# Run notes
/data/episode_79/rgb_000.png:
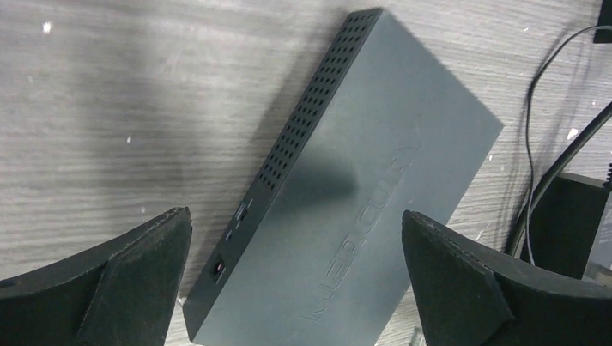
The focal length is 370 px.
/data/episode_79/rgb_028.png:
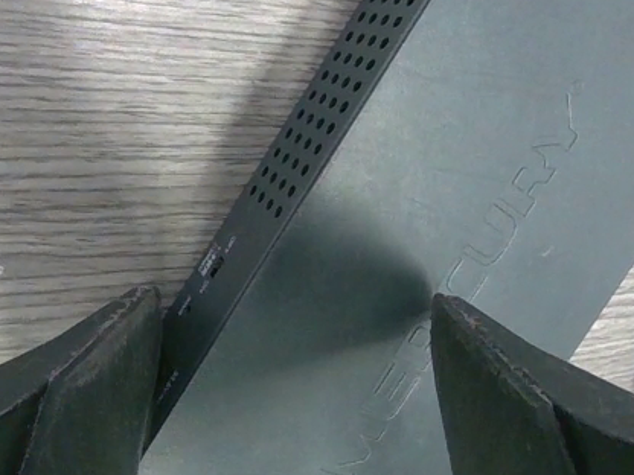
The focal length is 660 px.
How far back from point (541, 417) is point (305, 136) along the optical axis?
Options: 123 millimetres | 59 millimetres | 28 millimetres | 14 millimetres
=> 59 millimetres
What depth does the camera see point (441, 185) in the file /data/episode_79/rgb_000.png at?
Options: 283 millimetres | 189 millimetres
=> 189 millimetres
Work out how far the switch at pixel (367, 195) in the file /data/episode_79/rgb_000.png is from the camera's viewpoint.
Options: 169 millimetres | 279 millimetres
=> 169 millimetres
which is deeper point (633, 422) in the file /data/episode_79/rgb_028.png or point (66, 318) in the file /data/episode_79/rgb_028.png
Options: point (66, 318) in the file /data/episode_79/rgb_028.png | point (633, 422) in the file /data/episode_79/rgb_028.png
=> point (66, 318) in the file /data/episode_79/rgb_028.png
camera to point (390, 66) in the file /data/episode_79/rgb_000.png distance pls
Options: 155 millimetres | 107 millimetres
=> 155 millimetres
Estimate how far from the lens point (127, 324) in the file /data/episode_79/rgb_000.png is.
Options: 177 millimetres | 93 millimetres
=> 93 millimetres
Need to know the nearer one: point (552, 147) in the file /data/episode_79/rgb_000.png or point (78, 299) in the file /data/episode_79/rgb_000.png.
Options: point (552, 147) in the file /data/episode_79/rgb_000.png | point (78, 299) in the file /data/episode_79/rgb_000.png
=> point (78, 299) in the file /data/episode_79/rgb_000.png
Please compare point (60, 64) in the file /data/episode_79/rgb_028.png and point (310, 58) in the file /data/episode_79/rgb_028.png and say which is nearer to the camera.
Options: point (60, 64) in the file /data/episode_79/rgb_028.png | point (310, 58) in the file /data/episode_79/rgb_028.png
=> point (60, 64) in the file /data/episode_79/rgb_028.png
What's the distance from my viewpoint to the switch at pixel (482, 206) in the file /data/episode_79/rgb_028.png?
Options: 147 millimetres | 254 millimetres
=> 147 millimetres
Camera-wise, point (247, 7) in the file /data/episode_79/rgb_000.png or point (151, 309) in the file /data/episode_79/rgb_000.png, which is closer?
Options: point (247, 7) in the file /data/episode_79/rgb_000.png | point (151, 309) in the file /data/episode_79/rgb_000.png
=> point (151, 309) in the file /data/episode_79/rgb_000.png
